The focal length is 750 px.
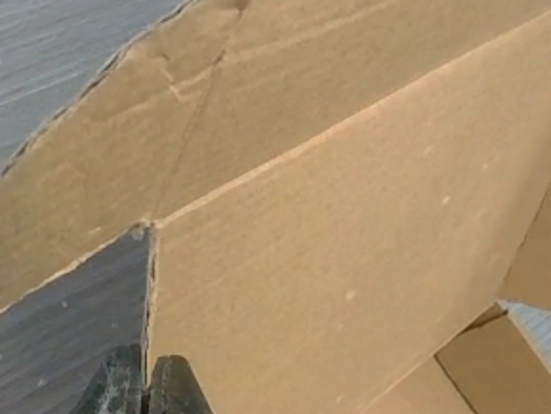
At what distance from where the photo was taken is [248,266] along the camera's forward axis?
174mm

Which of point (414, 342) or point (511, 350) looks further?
point (511, 350)

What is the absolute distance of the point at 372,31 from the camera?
0.517 ft

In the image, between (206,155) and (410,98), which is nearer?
(206,155)

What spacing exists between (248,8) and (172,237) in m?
0.05

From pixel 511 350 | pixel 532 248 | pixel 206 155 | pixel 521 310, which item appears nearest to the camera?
pixel 206 155

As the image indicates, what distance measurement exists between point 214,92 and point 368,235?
0.10m

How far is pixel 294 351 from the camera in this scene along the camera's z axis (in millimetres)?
224

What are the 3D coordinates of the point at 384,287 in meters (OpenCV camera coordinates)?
(0.035, 0.027, 0.256)

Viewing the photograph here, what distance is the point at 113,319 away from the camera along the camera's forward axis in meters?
0.38

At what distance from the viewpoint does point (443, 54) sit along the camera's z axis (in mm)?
196

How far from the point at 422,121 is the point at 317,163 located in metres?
0.05

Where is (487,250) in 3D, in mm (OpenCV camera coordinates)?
(86, 19, 329)

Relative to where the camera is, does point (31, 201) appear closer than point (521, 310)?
Yes

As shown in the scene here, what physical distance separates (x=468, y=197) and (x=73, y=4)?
0.28 metres

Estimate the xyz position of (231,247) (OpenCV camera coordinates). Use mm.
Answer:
(-10, 9, 163)

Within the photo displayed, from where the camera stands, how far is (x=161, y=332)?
15.7 cm

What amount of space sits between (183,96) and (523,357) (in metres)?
0.34

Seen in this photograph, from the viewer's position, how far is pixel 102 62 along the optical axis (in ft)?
1.43

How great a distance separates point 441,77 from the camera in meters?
0.20

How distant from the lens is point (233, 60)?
127mm

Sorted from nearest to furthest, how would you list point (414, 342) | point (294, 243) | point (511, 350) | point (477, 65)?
point (294, 243) < point (477, 65) < point (414, 342) < point (511, 350)

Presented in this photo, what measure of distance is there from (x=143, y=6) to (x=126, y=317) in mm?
197
